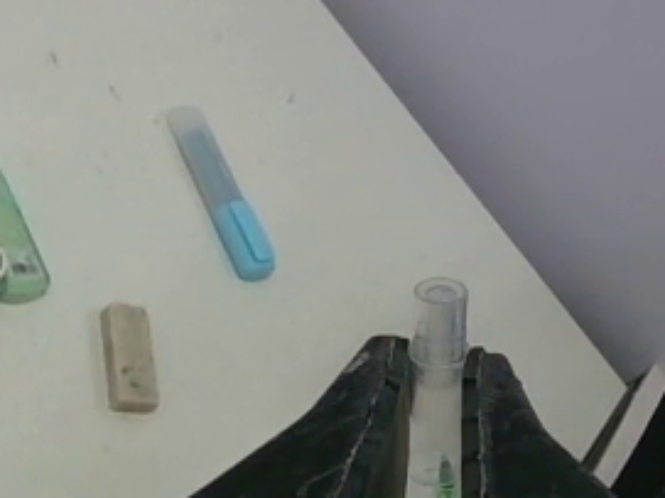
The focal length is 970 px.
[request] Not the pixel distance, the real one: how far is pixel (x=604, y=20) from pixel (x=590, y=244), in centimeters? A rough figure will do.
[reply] Pixel (x=590, y=244) lies at a distance from pixel (x=604, y=20) of about 18 centimeters.
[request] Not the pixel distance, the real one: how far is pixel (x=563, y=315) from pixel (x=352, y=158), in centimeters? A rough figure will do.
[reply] Pixel (x=352, y=158) lies at a distance from pixel (x=563, y=315) of about 22 centimeters.
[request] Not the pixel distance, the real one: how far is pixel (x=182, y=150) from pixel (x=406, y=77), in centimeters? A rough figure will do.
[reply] Pixel (x=406, y=77) lies at a distance from pixel (x=182, y=150) of about 29 centimeters.
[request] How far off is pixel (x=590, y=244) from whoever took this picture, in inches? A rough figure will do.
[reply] The distance between the lens and pixel (x=590, y=244) is 31 inches.
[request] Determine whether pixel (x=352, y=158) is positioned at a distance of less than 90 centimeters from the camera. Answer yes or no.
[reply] yes
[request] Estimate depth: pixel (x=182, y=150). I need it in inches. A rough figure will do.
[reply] From where the picture was taken, pixel (x=182, y=150) is about 23 inches away.
